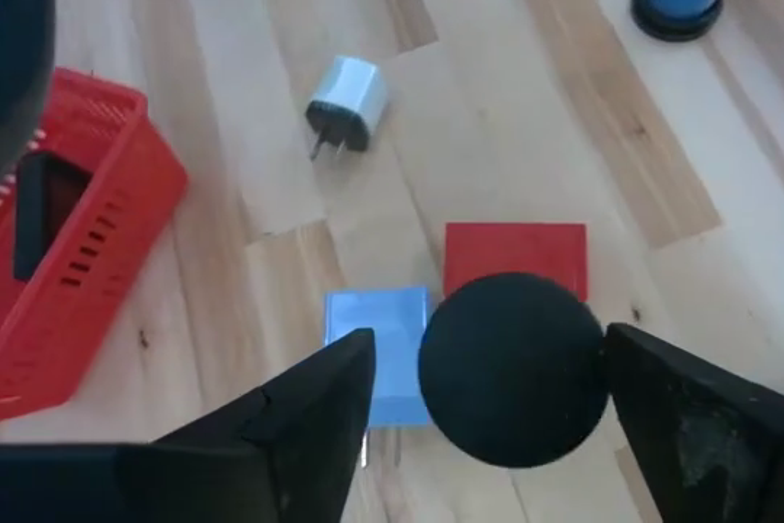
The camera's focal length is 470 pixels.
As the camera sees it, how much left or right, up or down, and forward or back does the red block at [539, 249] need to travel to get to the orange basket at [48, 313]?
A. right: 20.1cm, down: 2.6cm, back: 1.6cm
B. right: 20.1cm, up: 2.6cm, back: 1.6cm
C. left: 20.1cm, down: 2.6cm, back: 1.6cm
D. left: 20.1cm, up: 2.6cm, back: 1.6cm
C. left: 20.1cm, down: 2.6cm, back: 1.6cm

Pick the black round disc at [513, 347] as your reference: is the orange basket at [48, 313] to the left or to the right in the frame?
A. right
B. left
B. left

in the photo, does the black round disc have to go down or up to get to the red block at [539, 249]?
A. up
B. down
A. up

